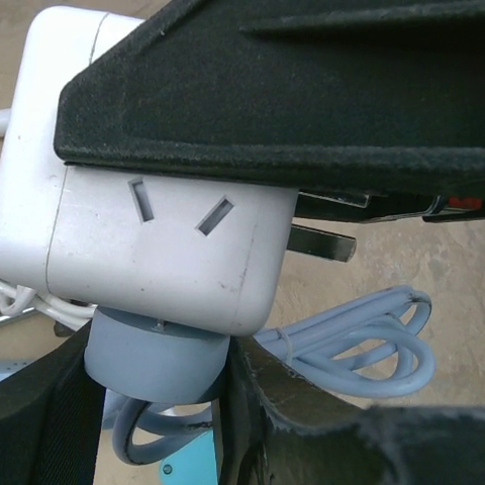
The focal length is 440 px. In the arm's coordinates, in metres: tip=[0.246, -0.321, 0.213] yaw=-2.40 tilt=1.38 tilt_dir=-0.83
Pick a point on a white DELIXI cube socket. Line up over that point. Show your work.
White DELIXI cube socket: pixel (155, 247)
Spot straight below the gripper: (166, 317)
Gap right in the picture ≈ 0.001 m
Gap up in the picture ≈ -0.014 m, after correcting for the viewing angle (in raw pixels, the point is above the landing spot)
Picture right, in the arm's axes = (cos(yaw), sin(yaw)) = (cos(-2.40), sin(-2.40)) = (-0.737, -0.675)
Picture up, in the arm's axes = (-sin(yaw), cos(yaw)) = (0.675, -0.737)
Move = gap right × picture right + gap up × picture up = 0.001 × (-0.737, -0.675) + (-0.014) × (0.675, -0.737) = (-0.010, 0.010) m
Goal = tip + move = (0.246, -0.321) + (-0.010, 0.010) = (0.236, -0.311) m
Distance to move = √((-0.010)² + 0.010²) = 0.014 m
Already lined up (within 0.02 m)? 0.014 < 0.02, so yes
